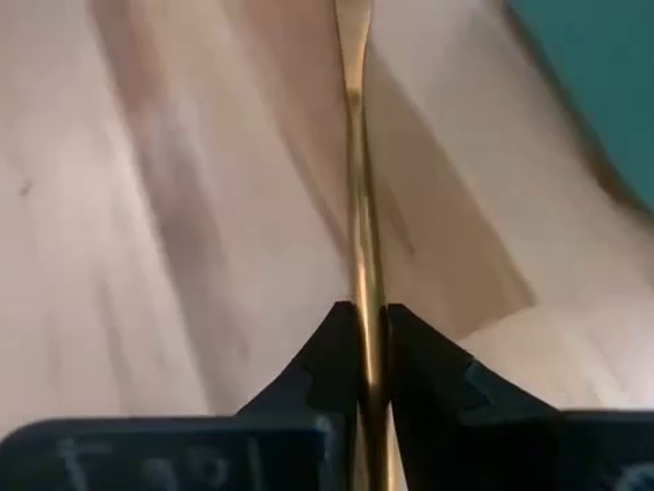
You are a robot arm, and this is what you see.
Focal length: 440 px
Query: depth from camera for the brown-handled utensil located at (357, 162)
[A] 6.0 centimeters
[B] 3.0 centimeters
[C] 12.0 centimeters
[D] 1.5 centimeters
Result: C
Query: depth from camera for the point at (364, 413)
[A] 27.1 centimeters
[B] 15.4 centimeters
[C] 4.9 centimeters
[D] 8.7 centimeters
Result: D
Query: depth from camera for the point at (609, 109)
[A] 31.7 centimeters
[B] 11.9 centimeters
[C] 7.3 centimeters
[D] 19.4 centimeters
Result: B
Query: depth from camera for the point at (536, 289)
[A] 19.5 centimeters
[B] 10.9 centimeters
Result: B
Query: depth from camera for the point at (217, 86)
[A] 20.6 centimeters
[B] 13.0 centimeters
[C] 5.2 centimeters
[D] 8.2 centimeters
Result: B
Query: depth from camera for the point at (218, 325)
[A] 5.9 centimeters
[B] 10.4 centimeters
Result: B
